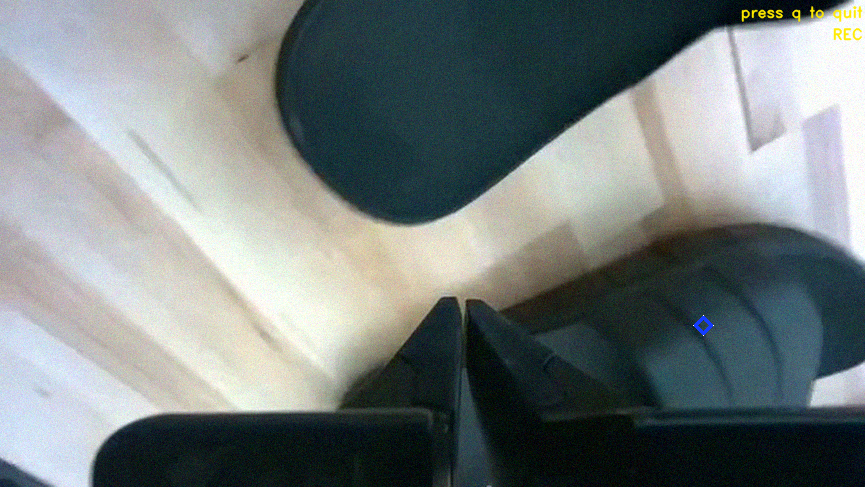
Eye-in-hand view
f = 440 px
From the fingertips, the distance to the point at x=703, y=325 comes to 4 in.
